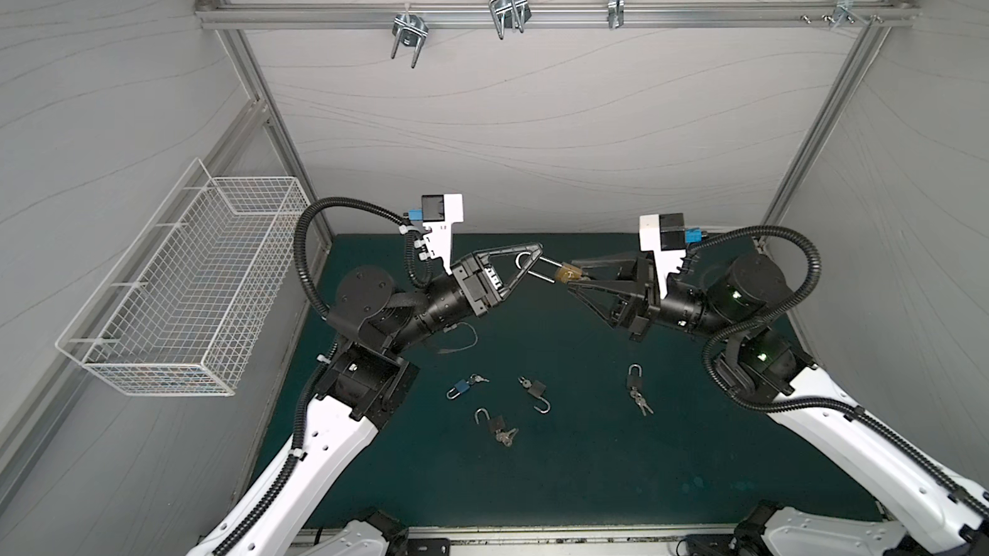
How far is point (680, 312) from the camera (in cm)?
52.8
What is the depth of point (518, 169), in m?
1.10
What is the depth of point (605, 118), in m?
1.01
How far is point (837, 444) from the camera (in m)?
0.46
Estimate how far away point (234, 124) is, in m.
0.88
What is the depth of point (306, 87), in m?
0.94
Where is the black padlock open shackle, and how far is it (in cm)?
(537, 388), 95.1 cm
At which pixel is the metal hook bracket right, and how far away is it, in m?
(844, 9), 0.784 m
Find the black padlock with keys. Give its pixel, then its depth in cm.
(497, 424), 90.3 cm
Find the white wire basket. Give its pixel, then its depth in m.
(190, 301), 0.704 m
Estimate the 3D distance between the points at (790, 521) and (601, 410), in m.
0.37
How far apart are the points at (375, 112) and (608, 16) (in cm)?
52.4
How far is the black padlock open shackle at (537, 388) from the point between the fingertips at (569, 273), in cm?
46.1
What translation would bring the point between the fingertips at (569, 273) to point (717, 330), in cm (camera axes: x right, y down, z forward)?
16.8, 6.6, -2.4
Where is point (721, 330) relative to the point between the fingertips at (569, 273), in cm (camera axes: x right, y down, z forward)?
17.2, 6.5, -2.5
